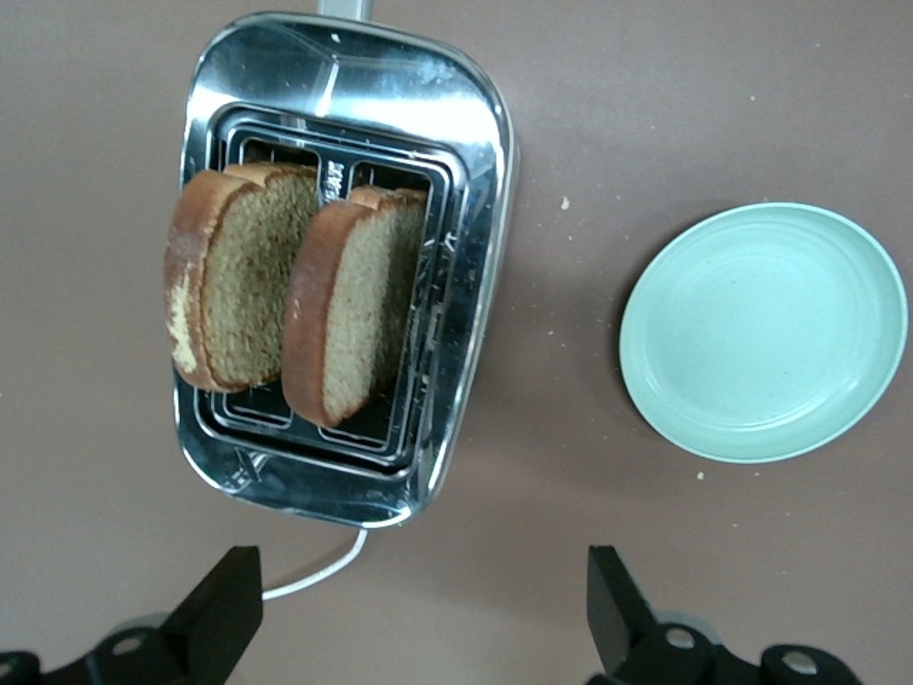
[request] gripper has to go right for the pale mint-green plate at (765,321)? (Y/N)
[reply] Y
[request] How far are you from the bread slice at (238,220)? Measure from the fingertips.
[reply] roughly 16 centimeters
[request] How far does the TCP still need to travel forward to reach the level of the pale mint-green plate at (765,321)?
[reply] About 26 centimeters.
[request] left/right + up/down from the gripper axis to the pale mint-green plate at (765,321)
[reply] Right: 24 centimeters / up: 6 centimeters.
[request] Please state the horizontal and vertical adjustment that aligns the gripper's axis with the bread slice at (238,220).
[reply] Left: 8 centimeters / up: 11 centimeters.
